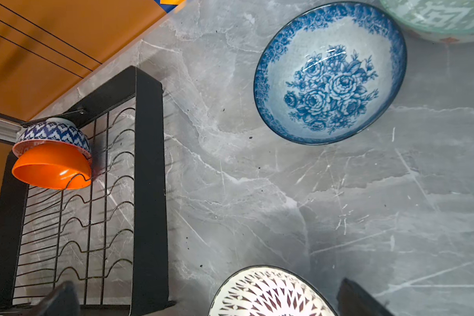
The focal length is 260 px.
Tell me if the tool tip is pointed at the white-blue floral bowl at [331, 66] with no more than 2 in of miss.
nope
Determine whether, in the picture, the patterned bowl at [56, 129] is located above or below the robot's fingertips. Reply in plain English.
In the picture, the patterned bowl at [56, 129] is above the robot's fingertips.
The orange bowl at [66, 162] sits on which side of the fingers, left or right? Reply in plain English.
Left for the orange bowl at [66, 162].
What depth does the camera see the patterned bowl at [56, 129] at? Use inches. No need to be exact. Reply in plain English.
I'd estimate 16 in.
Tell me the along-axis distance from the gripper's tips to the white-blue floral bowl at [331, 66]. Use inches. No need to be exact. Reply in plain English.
It's 8 in.
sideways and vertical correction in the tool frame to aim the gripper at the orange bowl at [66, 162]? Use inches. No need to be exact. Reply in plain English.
It's 8 in to the left and 5 in down.
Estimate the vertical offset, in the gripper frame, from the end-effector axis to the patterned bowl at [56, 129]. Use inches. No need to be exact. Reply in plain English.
You'd move 3 in down.
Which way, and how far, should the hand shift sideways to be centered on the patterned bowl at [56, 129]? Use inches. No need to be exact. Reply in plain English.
Should be 9 in to the left.
